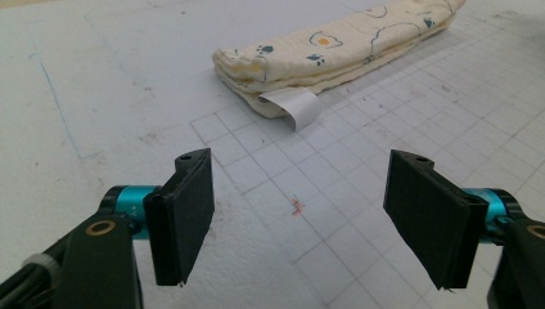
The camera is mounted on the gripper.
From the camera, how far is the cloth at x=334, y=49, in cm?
Approx. 23.4 cm.
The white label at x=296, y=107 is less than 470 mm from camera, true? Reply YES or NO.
YES.
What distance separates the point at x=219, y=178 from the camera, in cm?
Approx. 17.0 cm.
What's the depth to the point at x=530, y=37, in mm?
Approx. 333 mm.
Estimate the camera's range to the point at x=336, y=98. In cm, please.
Approx. 23.0 cm.
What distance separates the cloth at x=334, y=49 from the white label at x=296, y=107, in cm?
Approx. 7.7 cm.
